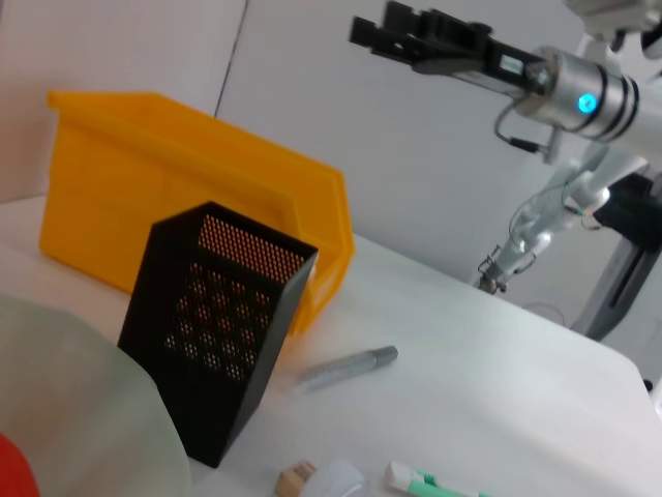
In this picture, how far from the camera is the spot located at x=295, y=476? Answer: About 326 mm from the camera.
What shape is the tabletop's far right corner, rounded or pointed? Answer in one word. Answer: Rounded
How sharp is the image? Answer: Somewhat soft and blurry
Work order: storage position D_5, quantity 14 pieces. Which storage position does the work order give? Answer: D_5
How far is the yellow bin located at x=156, y=175 away from the spot located at x=295, y=476? Answer: That's roughly 215 mm.
Estimate how far from the lens the point at x=189, y=297 is. Answer: Estimated at 308 mm.
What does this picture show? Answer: A white table holds a yellow bin, a black perforated holder and some small items, with a robot arm and gripper reaching in from the upper right.
